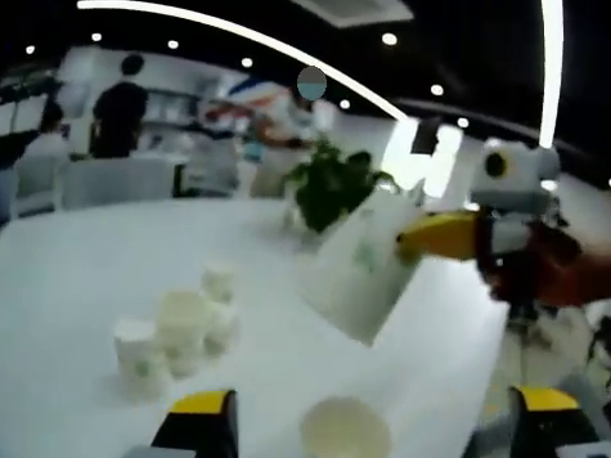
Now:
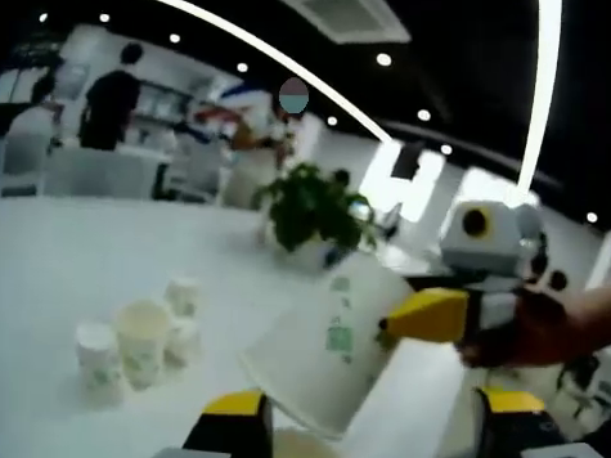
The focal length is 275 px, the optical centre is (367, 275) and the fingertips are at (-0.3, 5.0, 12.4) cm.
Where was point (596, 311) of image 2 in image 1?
out of view
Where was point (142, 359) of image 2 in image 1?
[182, 349]
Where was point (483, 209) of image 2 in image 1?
[501, 152]
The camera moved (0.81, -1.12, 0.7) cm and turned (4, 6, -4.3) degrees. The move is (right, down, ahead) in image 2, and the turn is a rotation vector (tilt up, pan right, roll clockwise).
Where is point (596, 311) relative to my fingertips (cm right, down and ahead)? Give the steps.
Same point in image 1: out of view, so can't triangulate
Depth ≈ 18.9 cm
Right of the camera ≈ 21.5 cm
Down from the camera ≈ 3.4 cm
From the fingertips = (right, down, depth) - fingertips = (21.5, 3.4, 18.9) - (-0.3, 5.0, 12.4) = (21.8, -1.6, 6.5) cm
Between the fingers? no
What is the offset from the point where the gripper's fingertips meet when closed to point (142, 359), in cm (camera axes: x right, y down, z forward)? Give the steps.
Same point in image 1: (182, 349)
Lens distortion: too large to triangulate
Depth ≈ 21.3 cm
Right of the camera ≈ -24.6 cm
Down from the camera ≈ 9.2 cm
From the fingertips = (right, down, depth) - fingertips = (-24.6, 9.2, 21.3) - (-0.3, 5.0, 12.4) = (-24.3, 4.2, 8.9) cm
Between the fingers? no
